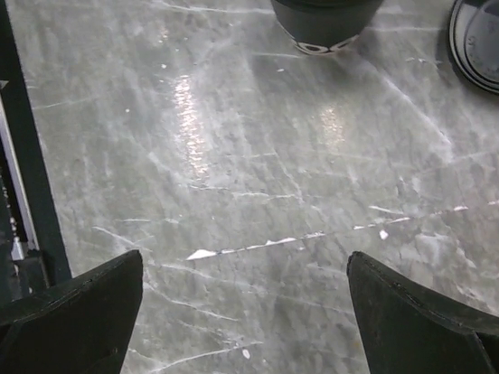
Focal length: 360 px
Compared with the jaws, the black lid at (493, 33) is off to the right.
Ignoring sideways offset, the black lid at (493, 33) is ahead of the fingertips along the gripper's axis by 6 in.
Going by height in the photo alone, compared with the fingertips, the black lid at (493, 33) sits higher.
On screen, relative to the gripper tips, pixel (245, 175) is higher.
